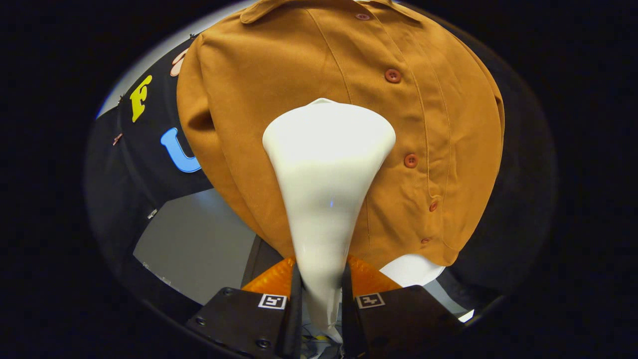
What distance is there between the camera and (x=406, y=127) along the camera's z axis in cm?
13.0

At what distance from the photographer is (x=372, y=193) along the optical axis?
16.6 cm

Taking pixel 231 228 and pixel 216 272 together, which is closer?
pixel 216 272

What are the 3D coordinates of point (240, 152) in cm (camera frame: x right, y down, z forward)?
(-7.9, -3.7, 14.0)

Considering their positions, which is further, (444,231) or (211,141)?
(444,231)

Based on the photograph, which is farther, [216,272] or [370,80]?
[216,272]

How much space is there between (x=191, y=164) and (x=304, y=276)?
0.892 metres

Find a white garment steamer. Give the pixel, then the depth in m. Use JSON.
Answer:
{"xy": [327, 189], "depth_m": 0.111}

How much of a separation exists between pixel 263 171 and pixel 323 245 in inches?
3.78

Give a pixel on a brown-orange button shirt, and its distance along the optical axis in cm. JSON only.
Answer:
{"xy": [279, 74], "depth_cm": 10.6}

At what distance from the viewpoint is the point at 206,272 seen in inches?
5.71

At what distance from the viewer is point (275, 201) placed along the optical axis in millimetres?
165

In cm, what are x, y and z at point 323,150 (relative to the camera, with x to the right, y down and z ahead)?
(0.1, -2.9, 11.1)

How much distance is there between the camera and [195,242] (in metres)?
0.206

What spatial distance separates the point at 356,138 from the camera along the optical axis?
11.4cm

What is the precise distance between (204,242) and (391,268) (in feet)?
1.065

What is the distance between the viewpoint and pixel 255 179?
15.3 cm

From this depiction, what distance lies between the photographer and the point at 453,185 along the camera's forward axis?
0.153 m

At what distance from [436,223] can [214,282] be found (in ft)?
0.999
